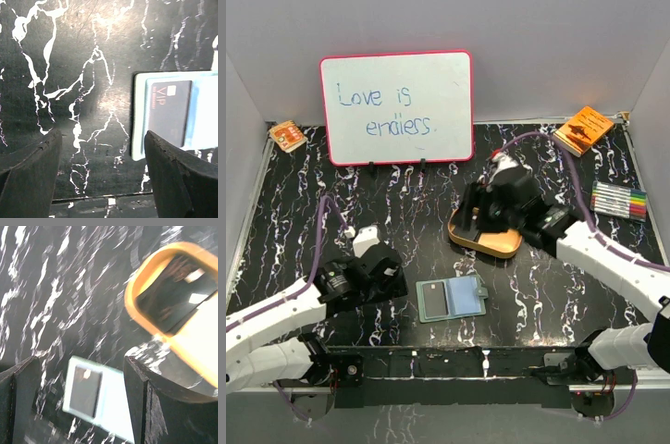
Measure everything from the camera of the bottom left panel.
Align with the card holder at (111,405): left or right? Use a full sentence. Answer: The card holder at (111,405) is positioned to the gripper's right.
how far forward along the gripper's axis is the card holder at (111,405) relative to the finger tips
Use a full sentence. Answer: The remaining forward travel before the fingers are even with the card holder at (111,405) is 0.038m.
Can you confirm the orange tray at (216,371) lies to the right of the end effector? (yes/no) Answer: Yes
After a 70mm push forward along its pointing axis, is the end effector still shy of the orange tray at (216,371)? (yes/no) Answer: No
